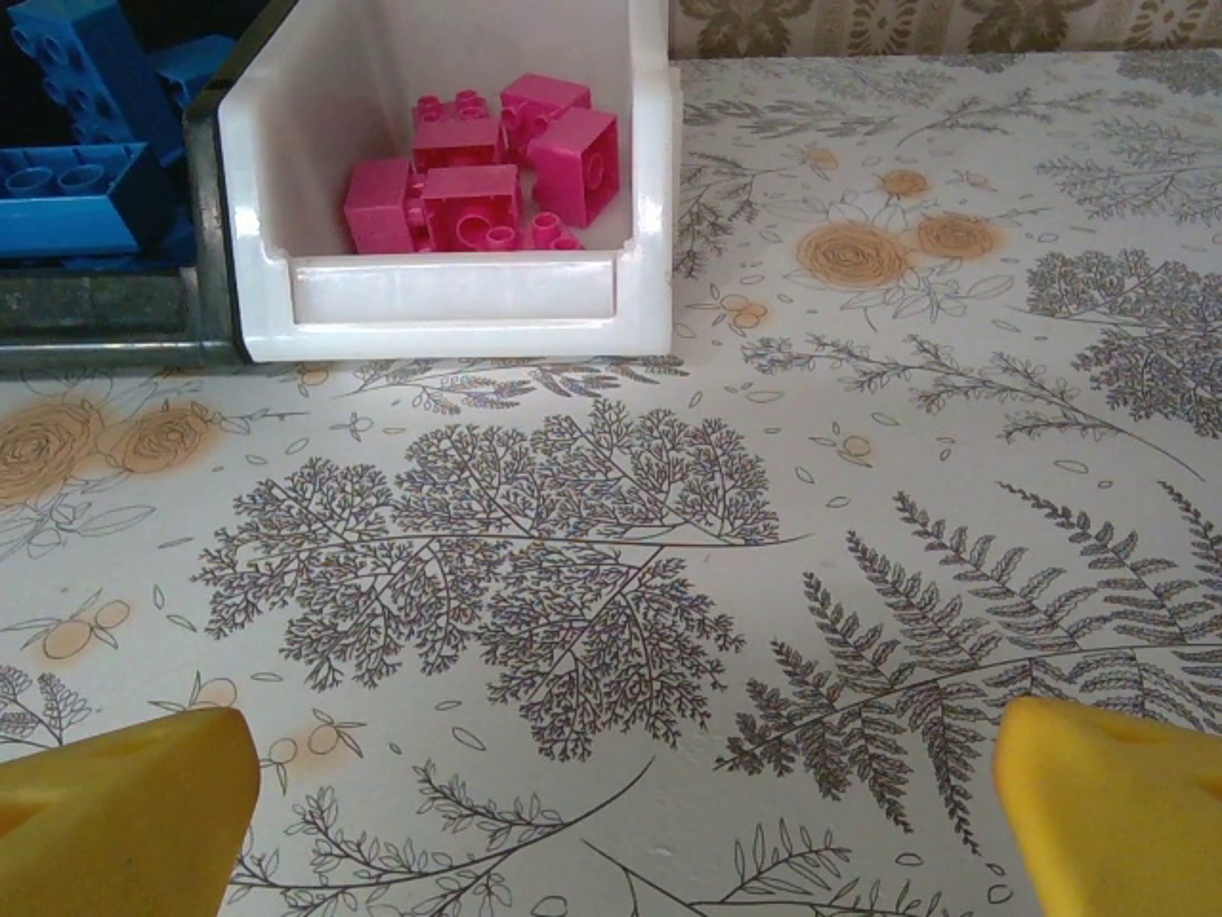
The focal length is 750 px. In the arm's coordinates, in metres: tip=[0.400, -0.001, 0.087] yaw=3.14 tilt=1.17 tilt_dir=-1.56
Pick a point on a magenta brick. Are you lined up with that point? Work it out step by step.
Magenta brick: pixel (575, 157)
Spot straight below the gripper: (641, 880)
Error right in the image ≈ -0.013 m
Error up in the image ≈ 0.219 m
Image right, in the arm's axes = (cos(yaw), sin(yaw)) = (cos(3.14), sin(3.14)) = (-1.000, 0.002)
Image up, in the arm's axes = (-sin(yaw), cos(yaw)) = (-0.002, -1.000)
Move = error right · image right + error up · image up = -0.013 · (-1.000, 0.002) + 0.219 · (-0.002, -1.000) = (0.013, -0.219) m
Goal = tip + move = (0.400, -0.001) + (0.013, -0.219) = (0.413, -0.220) m
Distance to move = √(0.013² + (-0.219)²) = 0.219 m
Lined up (within 0.02 m)? 0.219 ≥ 0.02, so no
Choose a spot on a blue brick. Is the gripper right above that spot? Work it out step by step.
Blue brick: pixel (69, 199)
Spot straight below the gripper: (641, 880)
Error right in the image ≈ -0.156 m
Error up in the image ≈ 0.165 m
Image right, in the arm's axes = (cos(yaw), sin(yaw)) = (cos(3.14), sin(3.14)) = (-1.000, 0.002)
Image up, in the arm's axes = (-sin(yaw), cos(yaw)) = (-0.002, -1.000)
Move = error right · image right + error up · image up = -0.156 · (-1.000, 0.002) + 0.165 · (-0.002, -1.000) = (0.156, -0.165) m
Goal = tip + move = (0.400, -0.001) + (0.156, -0.165) = (0.556, -0.166) m
Distance to move = √(0.156² + (-0.165)²) = 0.227 m
Lined up (within 0.02 m)? 0.227 ≥ 0.02, so no
